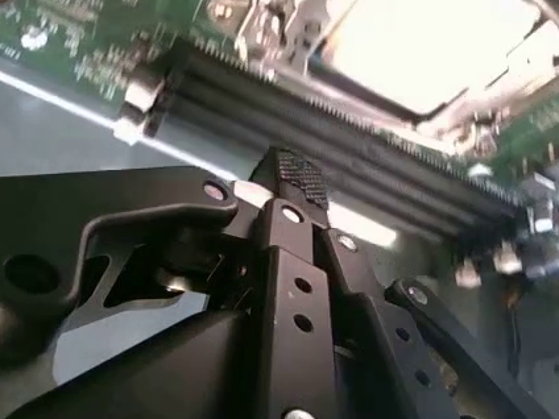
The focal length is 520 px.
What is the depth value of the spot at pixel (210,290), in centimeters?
about 11.1 centimeters
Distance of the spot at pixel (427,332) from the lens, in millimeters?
about 111 millimeters
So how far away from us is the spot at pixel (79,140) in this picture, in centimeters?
about 18.2 centimeters
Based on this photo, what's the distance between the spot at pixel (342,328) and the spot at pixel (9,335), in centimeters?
about 5.8 centimeters
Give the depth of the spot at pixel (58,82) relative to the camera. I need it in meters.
about 0.185 meters
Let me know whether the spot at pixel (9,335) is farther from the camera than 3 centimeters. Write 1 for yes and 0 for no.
1
